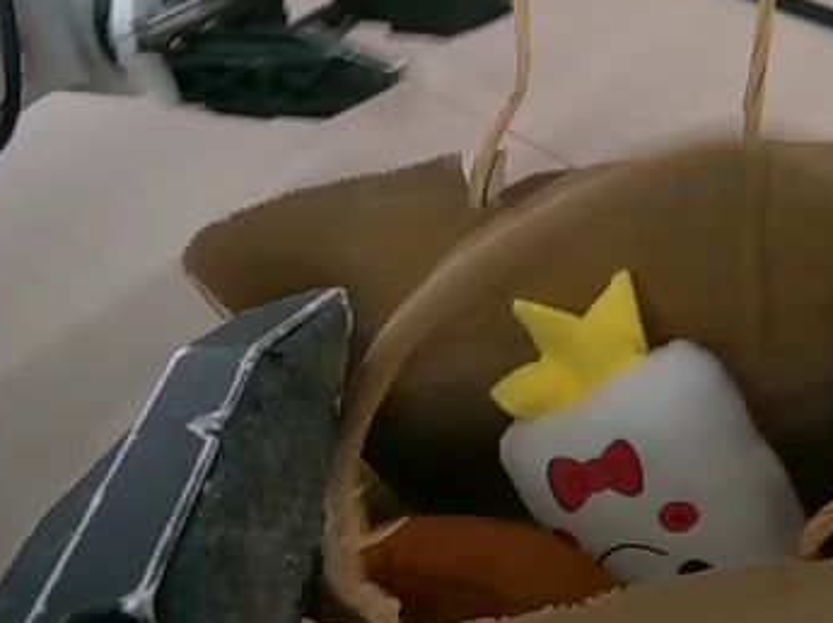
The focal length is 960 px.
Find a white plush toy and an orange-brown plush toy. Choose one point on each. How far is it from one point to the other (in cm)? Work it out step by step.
White plush toy: at (636, 455), depth ≈ 23.5 cm
Orange-brown plush toy: at (452, 571), depth ≈ 24.7 cm
Difference across the image ≈ 5.7 cm
Depth difference = 24.7 - 23.5 = 1.2 cm
Distance = sqrt(difference across the image^2 + depth difference^2) = sqrt(5.7^2 + 1.2^2) = 5.8 cm
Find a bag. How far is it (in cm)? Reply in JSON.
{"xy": [771, 220], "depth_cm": 22.1}
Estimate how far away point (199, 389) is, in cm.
7.4
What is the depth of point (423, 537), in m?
0.250
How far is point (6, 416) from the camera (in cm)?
39.9
